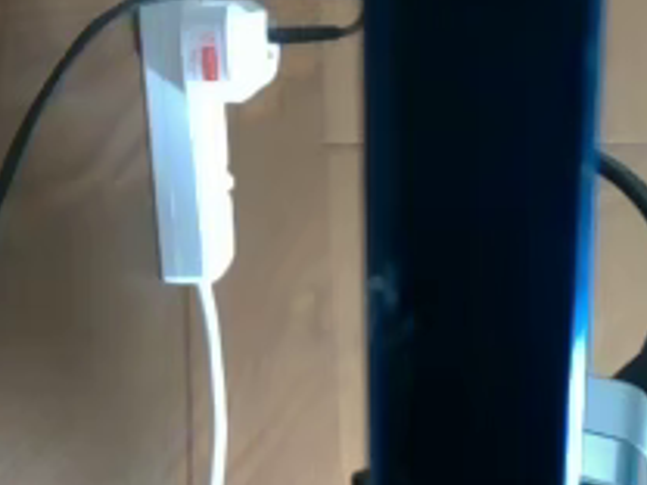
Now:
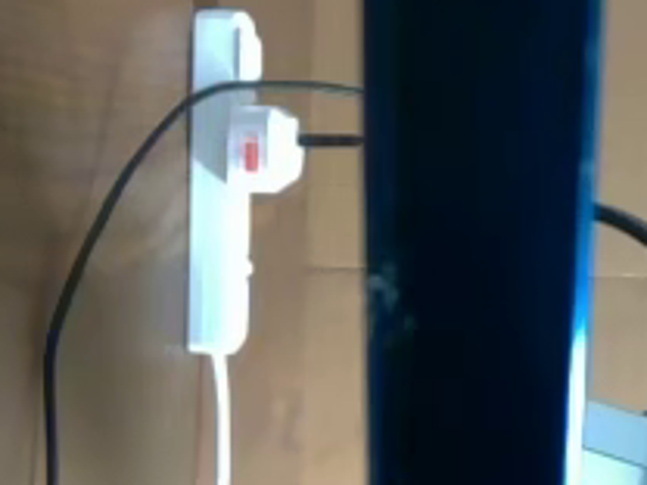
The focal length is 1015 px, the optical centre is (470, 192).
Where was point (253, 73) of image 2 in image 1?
out of view
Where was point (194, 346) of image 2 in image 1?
[171, 277]
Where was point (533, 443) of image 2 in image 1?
on the gripper
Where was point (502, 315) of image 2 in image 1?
on the gripper
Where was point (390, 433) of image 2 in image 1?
on the gripper
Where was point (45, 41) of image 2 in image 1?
out of view
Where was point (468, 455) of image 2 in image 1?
on the gripper
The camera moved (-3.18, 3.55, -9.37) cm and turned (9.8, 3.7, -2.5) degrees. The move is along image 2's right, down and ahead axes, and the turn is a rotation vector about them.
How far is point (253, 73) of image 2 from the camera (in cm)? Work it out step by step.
Same point in image 1: out of view, so can't triangulate
Depth ≈ 61.6 cm
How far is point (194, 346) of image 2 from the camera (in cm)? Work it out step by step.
Same point in image 1: (171, 277)
Lens distortion: small
Corrected for the turn = (171, 277) rotated by (-9.8, -3.7, 2.5) degrees = (81, 445)
Shift in x = 81 - 194 = -113 px
Pixels from centre = 81 - 470 = -389 px
Depth = (focal length * move right - pixels from centre * move ahead) / shift = (1015 * (-3.18) - (-389) * (-9.37)) / (-113) = (-3227.7 - 3644.93) / (-113) = -6872.63 / (-113) = 60.8 cm
